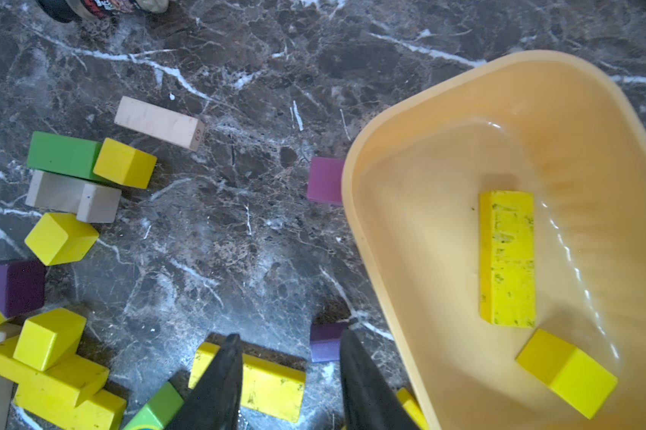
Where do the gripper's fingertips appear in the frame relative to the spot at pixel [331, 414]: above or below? Above
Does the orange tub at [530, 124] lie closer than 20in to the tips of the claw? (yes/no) Yes
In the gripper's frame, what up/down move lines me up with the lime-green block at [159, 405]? 5.2in down
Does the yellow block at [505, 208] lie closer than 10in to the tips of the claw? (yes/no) Yes
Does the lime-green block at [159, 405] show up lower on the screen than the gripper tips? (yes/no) Yes
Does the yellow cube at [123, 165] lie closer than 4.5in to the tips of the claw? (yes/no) No
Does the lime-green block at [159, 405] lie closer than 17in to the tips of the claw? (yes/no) Yes
